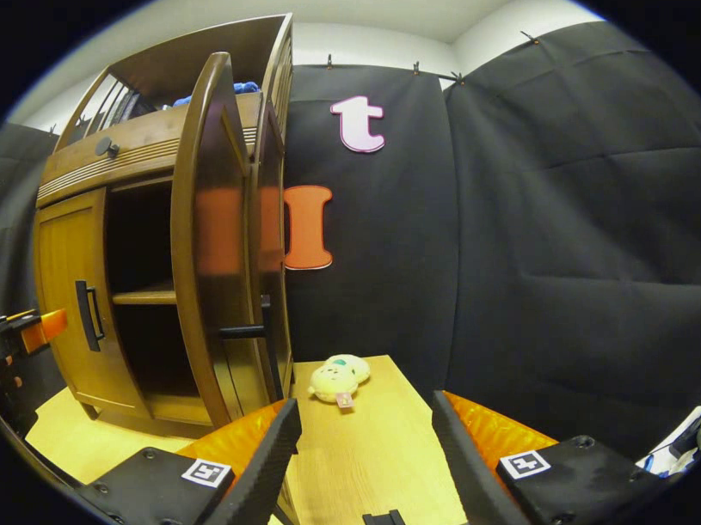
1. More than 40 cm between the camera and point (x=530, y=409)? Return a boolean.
True
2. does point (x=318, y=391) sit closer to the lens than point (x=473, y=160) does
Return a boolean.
True
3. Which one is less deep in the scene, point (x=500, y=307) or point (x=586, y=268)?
Point (x=586, y=268)
